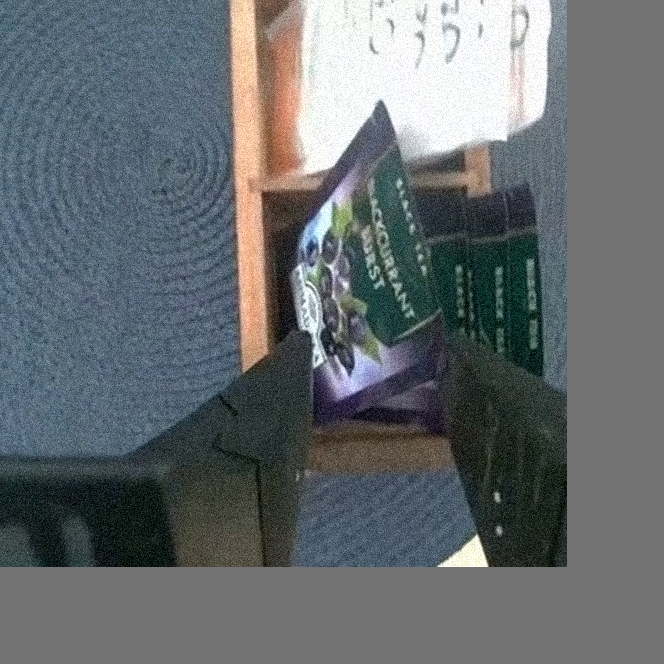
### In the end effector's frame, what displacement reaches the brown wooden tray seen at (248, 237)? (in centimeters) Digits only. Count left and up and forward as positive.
[+3.4, +1.4, +5.4]

